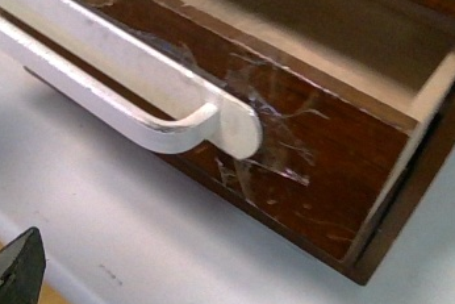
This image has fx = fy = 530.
1. How far should you strafe to line up with the drawer near (x=313, y=133)?
Roughly 3.2 cm right for the drawer near (x=313, y=133).
2. Tell me the distance between the camera and the drawer near (x=313, y=133).
20.2 cm, roughly.
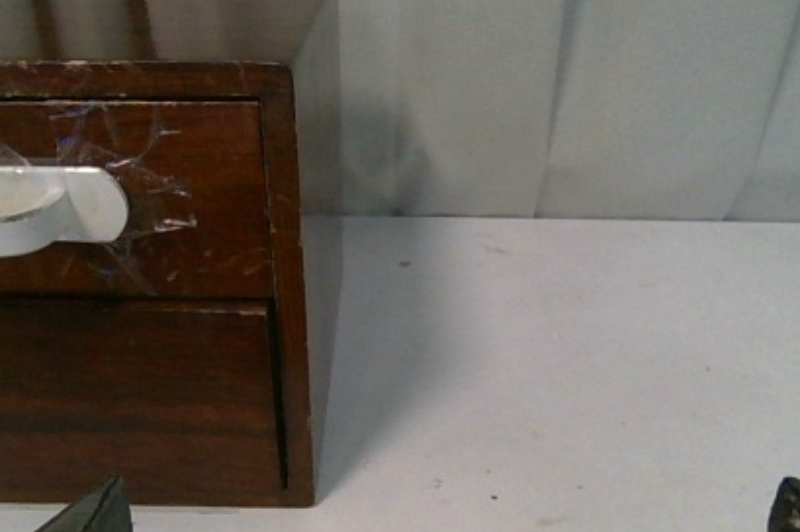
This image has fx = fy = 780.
3. How far should you strafe to line up with the closed drawer near (x=206, y=155)?
Roughly 6.8 cm left for the closed drawer near (x=206, y=155).
4. Tell me the distance between the camera and the closed drawer near (x=206, y=155).
28.1 cm, roughly.
